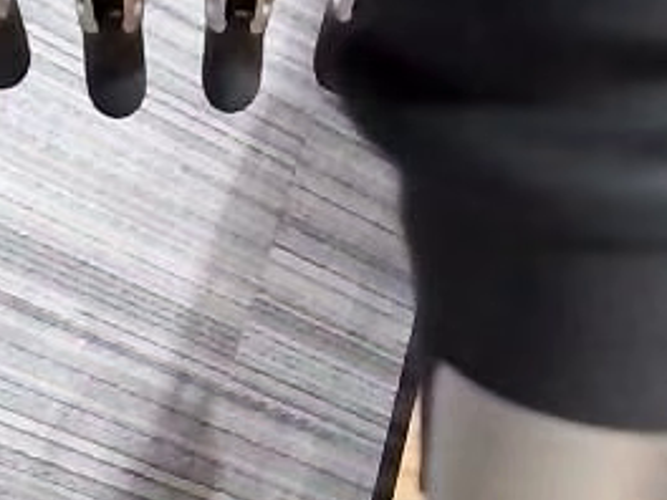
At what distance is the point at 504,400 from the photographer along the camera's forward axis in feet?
0.233

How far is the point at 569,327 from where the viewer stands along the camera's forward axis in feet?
0.212

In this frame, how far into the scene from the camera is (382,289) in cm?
76.1

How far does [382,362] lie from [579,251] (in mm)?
692

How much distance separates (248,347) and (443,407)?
60.5cm

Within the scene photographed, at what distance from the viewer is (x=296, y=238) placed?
72.1cm

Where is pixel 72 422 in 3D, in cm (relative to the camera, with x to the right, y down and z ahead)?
(-20.6, 13.7, 57.3)

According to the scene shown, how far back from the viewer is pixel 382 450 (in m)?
0.724

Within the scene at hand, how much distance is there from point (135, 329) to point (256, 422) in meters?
0.137

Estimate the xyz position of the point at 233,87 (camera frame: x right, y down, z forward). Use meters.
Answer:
(-0.026, -0.041, 0.194)

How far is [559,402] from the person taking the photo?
6.9cm

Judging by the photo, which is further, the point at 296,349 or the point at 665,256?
the point at 296,349

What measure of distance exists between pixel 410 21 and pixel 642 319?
0.094 feet

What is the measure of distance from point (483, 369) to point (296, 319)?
63.6cm

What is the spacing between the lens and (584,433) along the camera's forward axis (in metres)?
0.070

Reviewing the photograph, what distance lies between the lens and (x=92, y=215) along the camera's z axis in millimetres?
619

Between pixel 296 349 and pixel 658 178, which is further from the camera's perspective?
pixel 296 349

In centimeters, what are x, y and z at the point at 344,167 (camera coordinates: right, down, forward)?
(0.9, -8.1, 76.6)

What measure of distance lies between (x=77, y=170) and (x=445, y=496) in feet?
1.946

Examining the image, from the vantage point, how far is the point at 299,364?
27.36 inches
